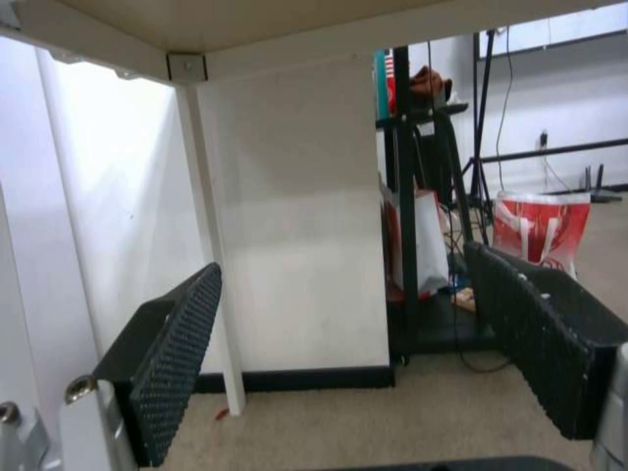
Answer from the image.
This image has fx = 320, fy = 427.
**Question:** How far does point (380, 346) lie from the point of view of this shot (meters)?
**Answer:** ~0.892 meters.

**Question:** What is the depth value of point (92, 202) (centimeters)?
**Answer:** ~93.3 centimeters.

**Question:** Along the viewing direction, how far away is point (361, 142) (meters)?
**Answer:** ~0.802 meters.

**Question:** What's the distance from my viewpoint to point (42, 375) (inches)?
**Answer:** ~31.7 inches.

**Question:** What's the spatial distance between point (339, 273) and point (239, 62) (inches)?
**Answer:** ~18.1 inches.

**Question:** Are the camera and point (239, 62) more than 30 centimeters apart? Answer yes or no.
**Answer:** Yes.

